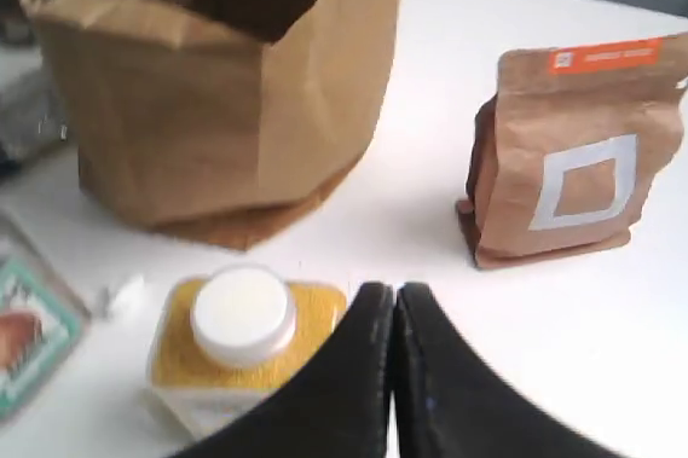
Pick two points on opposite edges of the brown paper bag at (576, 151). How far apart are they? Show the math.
Real size ≈ 13.1 cm
Edge pixels: (472, 162), (681, 141)
Size in pixels = sqrt((681 - 472)^2 + (162 - 141)^2) = 210 px
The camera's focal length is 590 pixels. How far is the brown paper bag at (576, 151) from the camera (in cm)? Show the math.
Distance = focal length * real size / size in pixels = 590 * 13.1 / 210 = 36.8 cm
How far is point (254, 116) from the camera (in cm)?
28.6
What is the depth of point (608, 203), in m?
0.396
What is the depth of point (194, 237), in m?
0.436
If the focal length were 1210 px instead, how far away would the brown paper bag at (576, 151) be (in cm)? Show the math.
Distance = focal length * real size / size in pixels = 1210 * 13.1 / 210 = 75.5 cm
